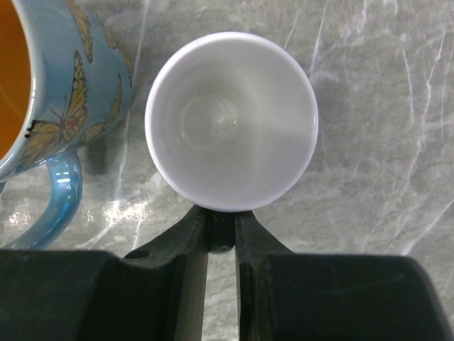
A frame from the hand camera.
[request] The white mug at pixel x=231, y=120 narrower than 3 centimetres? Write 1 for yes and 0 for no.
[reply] 0
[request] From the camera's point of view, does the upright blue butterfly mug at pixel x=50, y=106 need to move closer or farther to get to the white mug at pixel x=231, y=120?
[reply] Farther
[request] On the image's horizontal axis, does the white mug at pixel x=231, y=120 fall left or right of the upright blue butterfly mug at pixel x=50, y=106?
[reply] Right
